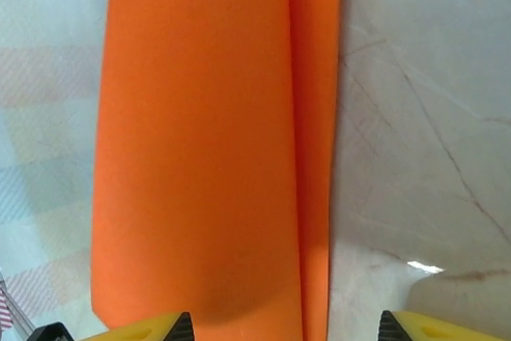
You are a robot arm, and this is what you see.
Q: What's the forward offset of the layered paper at (201, 157) from the fingertips along the tool axis? Tell me briefly.
A: About 10 millimetres, forward only.
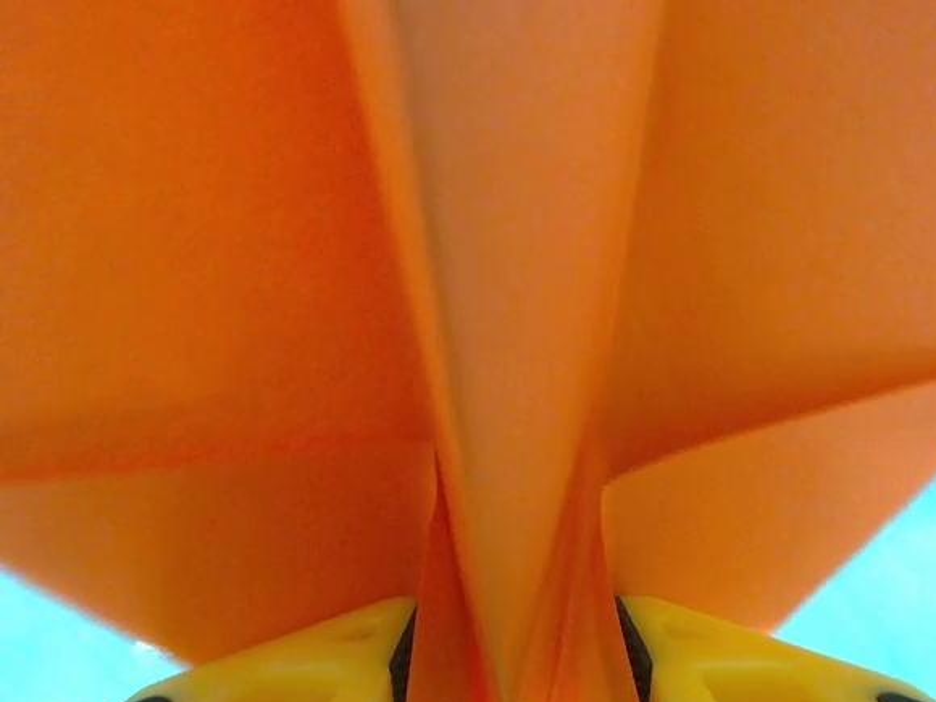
Q: What's the forward offset of the paper at (517, 291) from the fingertips along the tool axis? Tell me briefly.
A: About 13 millimetres, forward only.
